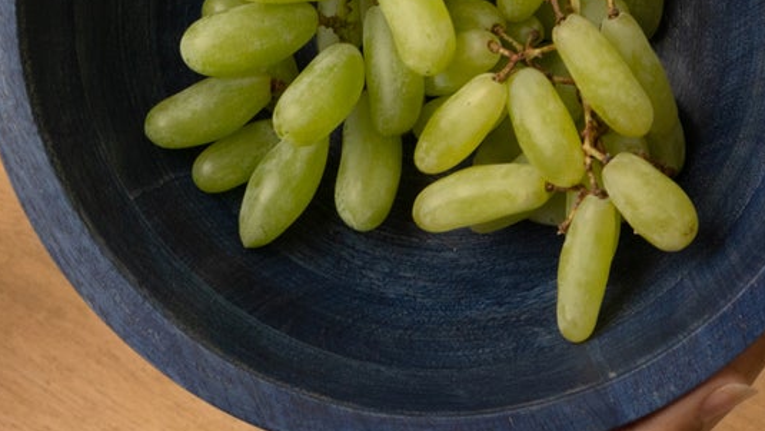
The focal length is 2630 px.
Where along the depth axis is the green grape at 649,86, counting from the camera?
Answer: ~70.1 cm
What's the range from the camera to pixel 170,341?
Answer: ~65.8 cm
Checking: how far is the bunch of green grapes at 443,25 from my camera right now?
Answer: ~68.9 cm
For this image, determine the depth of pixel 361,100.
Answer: ~72.1 cm
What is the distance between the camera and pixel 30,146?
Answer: ~66.6 cm
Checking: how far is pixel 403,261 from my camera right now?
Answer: ~74.2 cm
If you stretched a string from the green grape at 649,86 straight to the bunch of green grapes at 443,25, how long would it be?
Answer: ~5.9 cm
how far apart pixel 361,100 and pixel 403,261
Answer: ~5.2 cm
